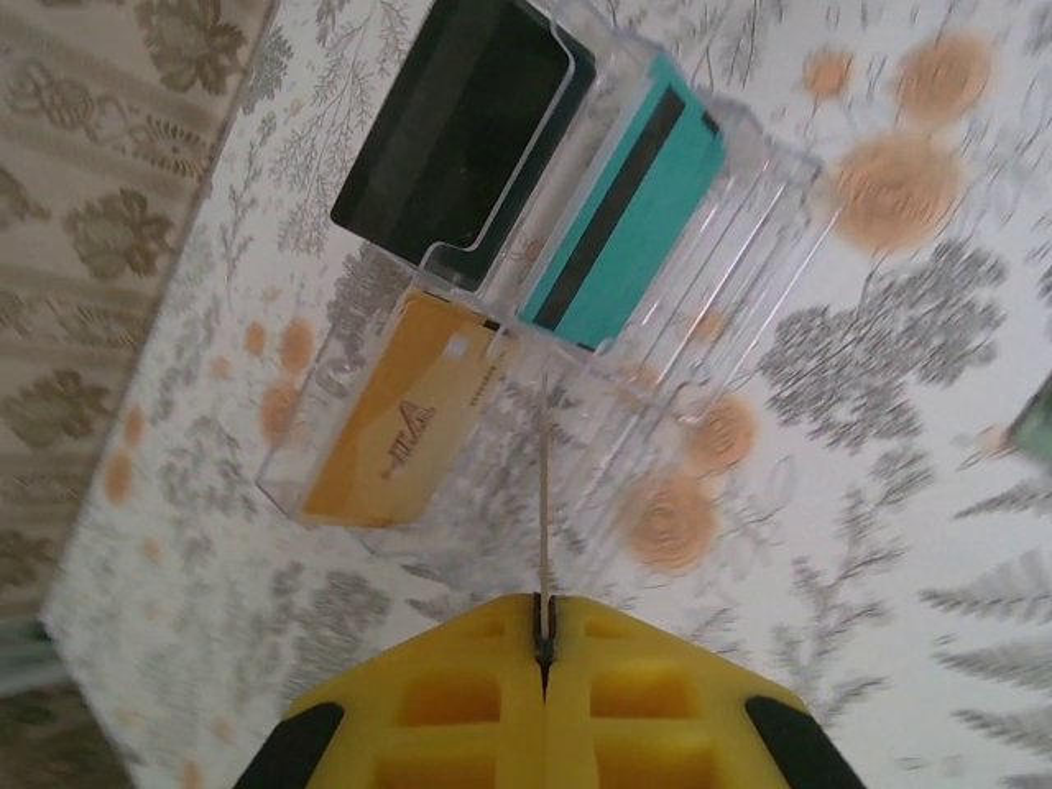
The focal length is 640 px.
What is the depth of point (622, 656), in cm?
7.3
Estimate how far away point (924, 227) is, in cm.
22.1
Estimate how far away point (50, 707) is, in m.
0.513
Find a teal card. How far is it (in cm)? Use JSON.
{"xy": [628, 206], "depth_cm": 21.8}
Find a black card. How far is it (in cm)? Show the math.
Location: (461, 132)
Edge pixels: (390, 91), (541, 171)
Size in the image = √((541 - 390)² + (171 - 91)²) = 171 px
Actual size ≈ 5.3 cm
Distance from the camera = focal length × actual size / size in the image = 640 × 5.3 / 171 = 19.8 cm
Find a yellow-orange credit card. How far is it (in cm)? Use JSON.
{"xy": [400, 433], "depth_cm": 23.1}
